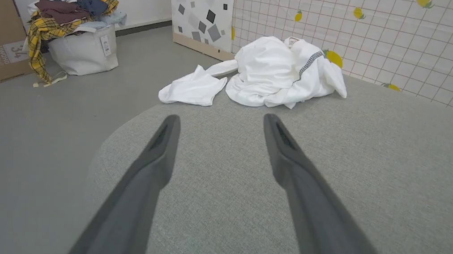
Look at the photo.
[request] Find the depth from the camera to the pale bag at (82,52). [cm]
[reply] The depth is 122.0 centimeters.
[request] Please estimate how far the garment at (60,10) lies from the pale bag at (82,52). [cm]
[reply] That's roughly 23.6 centimeters.
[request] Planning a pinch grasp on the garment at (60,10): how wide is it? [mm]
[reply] 108 millimeters wide.
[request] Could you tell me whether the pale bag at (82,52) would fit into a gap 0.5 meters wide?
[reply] yes
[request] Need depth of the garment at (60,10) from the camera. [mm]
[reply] 1061 millimeters or so.
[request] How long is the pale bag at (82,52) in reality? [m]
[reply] 0.352 meters end to end.
